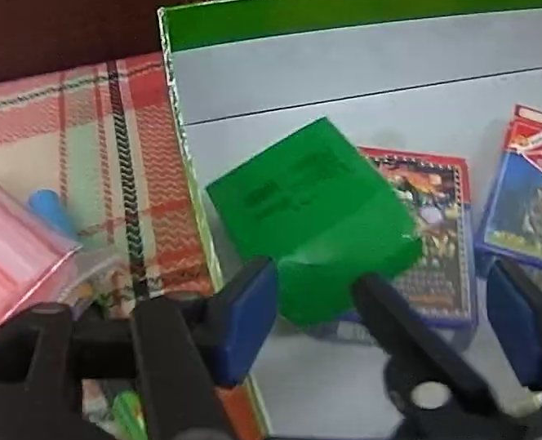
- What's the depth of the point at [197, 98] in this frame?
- roughly 28.9 centimetres
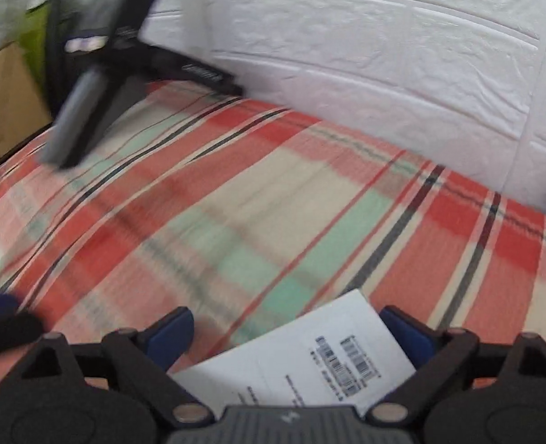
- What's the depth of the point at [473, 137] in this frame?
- roughly 21.5 centimetres
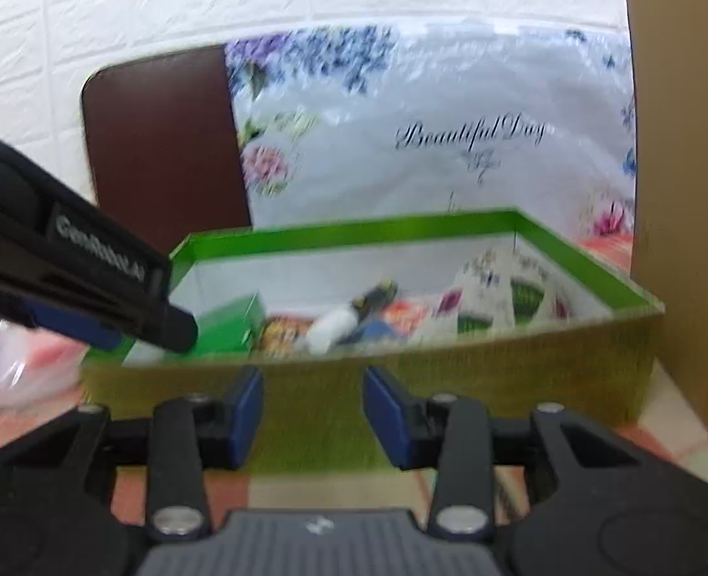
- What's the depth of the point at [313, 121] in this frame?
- roughly 44.5 centimetres
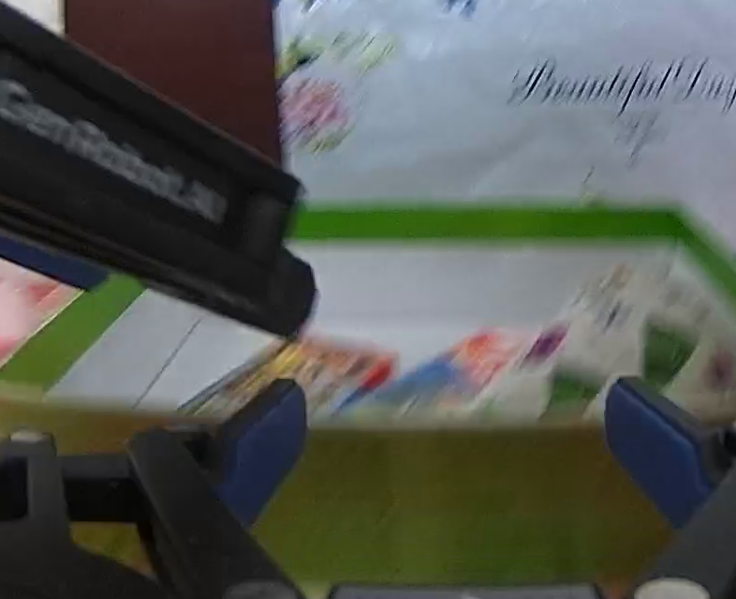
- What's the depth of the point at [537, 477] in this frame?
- roughly 18.4 centimetres
